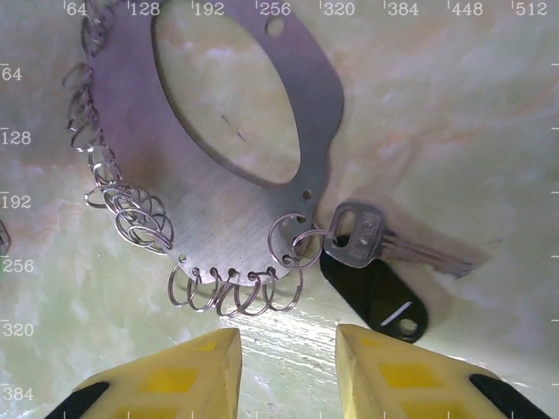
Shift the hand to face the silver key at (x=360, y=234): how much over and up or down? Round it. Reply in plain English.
I'd say 3 centimetres right and 1 centimetre up.
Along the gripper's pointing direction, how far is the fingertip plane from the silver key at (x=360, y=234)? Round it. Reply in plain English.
Around 5 centimetres forward.
